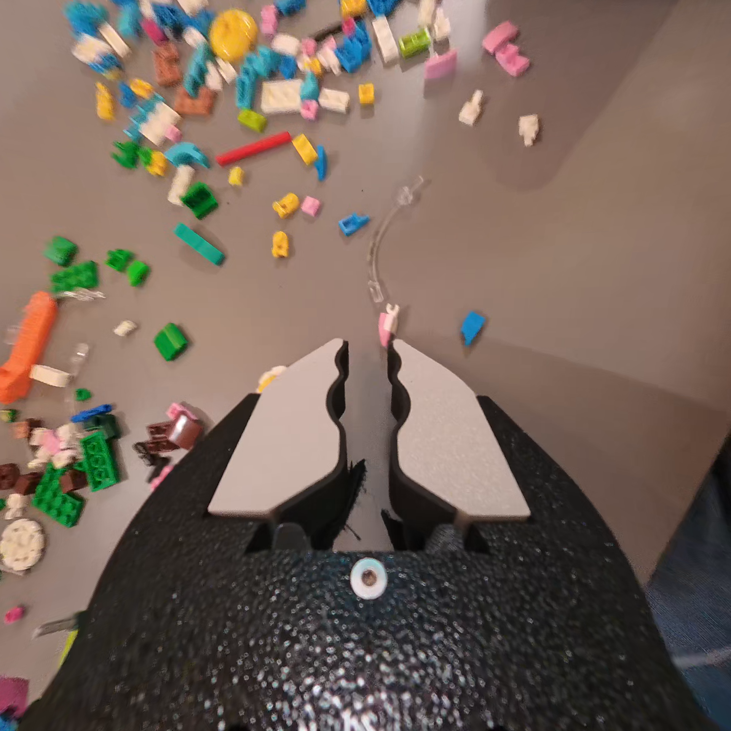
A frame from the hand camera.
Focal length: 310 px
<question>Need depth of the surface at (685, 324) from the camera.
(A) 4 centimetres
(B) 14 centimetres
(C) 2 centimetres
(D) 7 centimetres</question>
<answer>(B) 14 centimetres</answer>
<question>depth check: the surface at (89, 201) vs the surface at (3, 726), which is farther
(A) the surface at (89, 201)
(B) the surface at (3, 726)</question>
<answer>(A) the surface at (89, 201)</answer>
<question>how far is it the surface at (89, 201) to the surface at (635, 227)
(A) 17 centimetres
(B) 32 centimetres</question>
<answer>(B) 32 centimetres</answer>
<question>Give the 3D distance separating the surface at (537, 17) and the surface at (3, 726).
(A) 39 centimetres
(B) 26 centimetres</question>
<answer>(A) 39 centimetres</answer>
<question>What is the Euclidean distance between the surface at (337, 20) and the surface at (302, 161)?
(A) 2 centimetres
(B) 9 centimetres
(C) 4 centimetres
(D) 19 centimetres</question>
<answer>(B) 9 centimetres</answer>
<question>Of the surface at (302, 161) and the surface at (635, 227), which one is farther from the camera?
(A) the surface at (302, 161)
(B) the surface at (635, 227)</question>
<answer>(A) the surface at (302, 161)</answer>
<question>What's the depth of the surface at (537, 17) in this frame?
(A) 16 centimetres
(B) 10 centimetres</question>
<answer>(A) 16 centimetres</answer>
